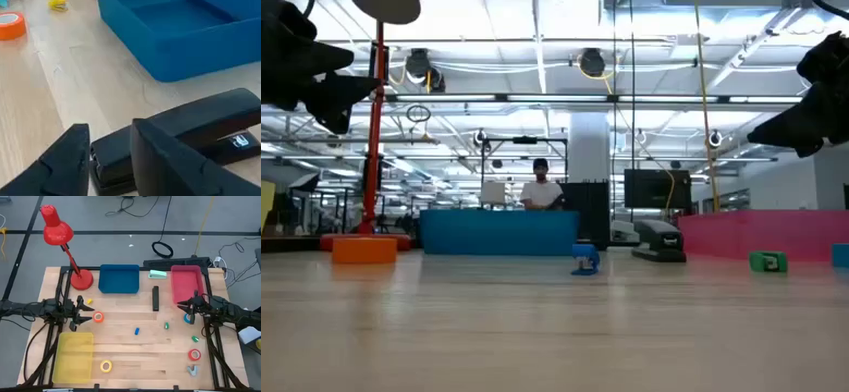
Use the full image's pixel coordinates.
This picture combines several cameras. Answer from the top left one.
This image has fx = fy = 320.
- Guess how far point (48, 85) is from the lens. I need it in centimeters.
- 38.6cm.
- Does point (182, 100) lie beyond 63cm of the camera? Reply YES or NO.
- NO.
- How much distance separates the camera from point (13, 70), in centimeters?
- 41.2cm.
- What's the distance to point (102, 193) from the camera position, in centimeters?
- 25.8cm.
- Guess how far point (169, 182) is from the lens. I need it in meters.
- 0.074m.
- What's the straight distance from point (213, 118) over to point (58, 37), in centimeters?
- 30.8cm.
